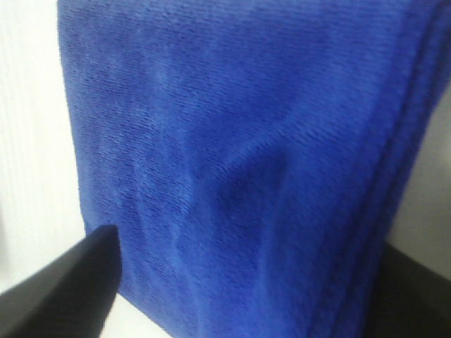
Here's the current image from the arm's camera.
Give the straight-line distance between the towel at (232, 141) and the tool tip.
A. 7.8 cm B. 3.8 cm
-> B. 3.8 cm
